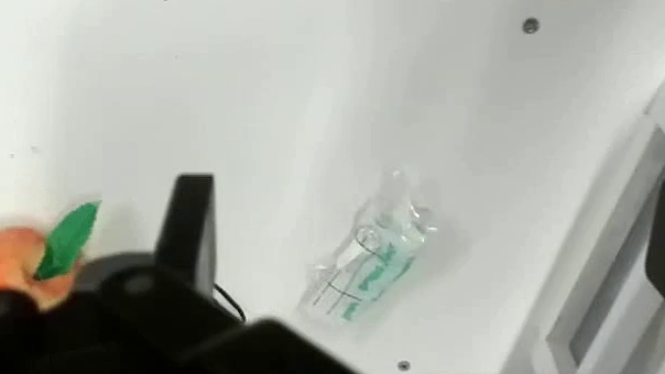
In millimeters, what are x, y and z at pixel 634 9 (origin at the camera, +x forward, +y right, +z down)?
(384, 141, -83)

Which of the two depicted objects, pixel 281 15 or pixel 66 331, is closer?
pixel 66 331

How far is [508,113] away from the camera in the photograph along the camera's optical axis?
0.409m

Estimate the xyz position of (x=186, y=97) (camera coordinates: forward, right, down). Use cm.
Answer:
(40.6, -7.4, -4.6)

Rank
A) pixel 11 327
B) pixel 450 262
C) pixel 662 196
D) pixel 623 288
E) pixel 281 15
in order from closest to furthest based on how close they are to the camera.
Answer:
pixel 11 327 → pixel 662 196 → pixel 281 15 → pixel 623 288 → pixel 450 262

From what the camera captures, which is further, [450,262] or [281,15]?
[450,262]

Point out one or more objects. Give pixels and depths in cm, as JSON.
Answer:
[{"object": "white table", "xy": [235, 30], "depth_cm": 38.9}, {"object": "plastic bag", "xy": [373, 260], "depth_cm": 45.1}]

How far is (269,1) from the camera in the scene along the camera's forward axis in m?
0.382

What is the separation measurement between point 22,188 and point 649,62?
0.328m

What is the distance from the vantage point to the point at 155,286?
4.45 inches

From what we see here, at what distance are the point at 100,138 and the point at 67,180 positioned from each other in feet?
0.109

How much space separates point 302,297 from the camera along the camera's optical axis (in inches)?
18.26

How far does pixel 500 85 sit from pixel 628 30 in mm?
63

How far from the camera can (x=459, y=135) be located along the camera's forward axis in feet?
1.361

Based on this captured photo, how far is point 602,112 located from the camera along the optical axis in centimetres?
40.9

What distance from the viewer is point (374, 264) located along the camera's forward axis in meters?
0.453

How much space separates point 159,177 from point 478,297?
0.622 ft

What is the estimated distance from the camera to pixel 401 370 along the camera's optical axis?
48.7 centimetres
